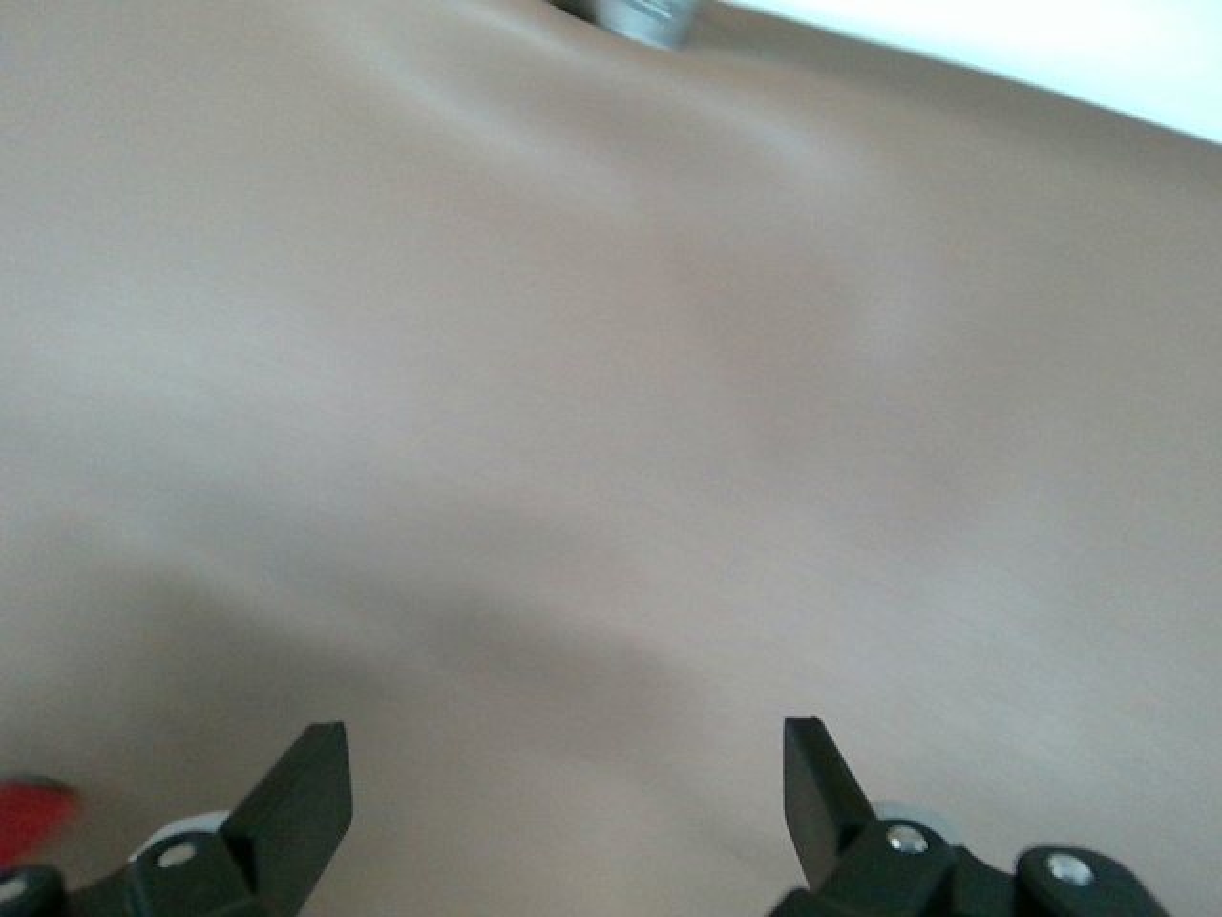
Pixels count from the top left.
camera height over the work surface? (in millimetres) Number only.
290

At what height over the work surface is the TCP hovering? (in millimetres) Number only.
119

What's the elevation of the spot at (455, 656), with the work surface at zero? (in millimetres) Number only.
0

